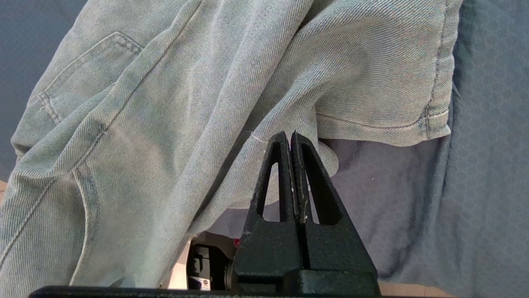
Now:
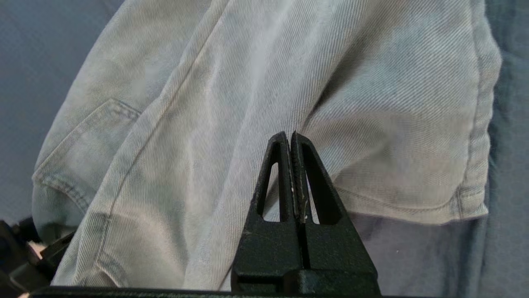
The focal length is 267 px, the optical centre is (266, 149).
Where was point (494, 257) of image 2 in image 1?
[454, 177]
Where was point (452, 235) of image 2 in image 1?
[420, 161]
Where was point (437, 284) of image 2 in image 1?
[406, 209]
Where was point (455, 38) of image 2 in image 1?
out of view
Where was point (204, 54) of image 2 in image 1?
out of view
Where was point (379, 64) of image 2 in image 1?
out of view
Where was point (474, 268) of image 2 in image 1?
[438, 190]
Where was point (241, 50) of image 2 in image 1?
out of view
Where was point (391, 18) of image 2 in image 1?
out of view
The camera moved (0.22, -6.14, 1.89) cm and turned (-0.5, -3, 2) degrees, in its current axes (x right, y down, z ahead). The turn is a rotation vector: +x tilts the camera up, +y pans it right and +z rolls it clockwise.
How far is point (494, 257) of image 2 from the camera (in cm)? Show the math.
Match in image 1: (454, 177)
Lens distortion: small
With the camera's turn undone = (454, 177) rotated by (0.5, 3, -2) degrees = (476, 169)
Disparity in y = 169 − 257 = -88 px
Pixels from centre = 169 − 149 = 20 px
Depth = (focal length × move down − pixels from centre × move ahead) ÷ disparity = (267 × (-6.14) − 20 × 1.89) ÷ (-88) = (-1639.38 − 37.8) ÷ (-88) = -1677.18 ÷ (-88) = 19.1 cm
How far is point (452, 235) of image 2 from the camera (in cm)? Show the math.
Match in image 1: (420, 161)
Lens distortion: small
With the camera's turn undone = (420, 161) rotated by (0.5, 3, -2) degrees = (439, 153)
Disparity in y = 153 − 235 = -82 px
Pixels from centre = 153 − 149 = 4 px
Depth = (focal length × move down − pixels from centre × move ahead) ÷ disparity = (267 × (-6.14) − 4 × 1.89) ÷ (-82) = (-1639.38 − 7.56) ÷ (-82) = -1646.94 ÷ (-82) = 20.1 cm
